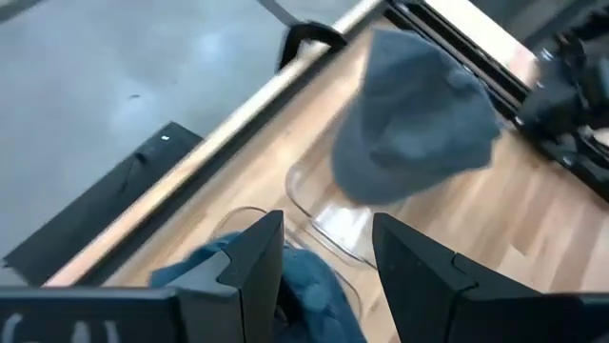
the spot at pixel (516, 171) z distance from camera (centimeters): 53.1
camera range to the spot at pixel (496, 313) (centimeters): 5.0
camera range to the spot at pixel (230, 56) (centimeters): 144.5
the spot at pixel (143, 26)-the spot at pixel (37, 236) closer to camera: spot at pixel (37, 236)
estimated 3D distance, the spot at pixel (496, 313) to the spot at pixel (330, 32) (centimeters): 49.1
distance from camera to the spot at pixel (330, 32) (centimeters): 47.7
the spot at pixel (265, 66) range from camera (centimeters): 147.2
